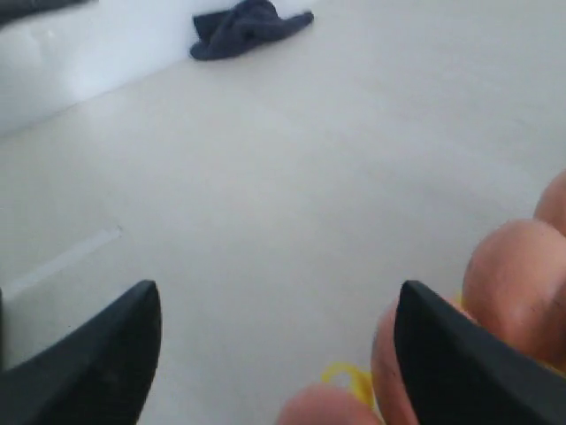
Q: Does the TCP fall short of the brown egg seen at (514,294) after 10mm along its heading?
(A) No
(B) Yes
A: B
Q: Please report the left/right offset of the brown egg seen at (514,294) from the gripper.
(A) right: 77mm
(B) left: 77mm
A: A
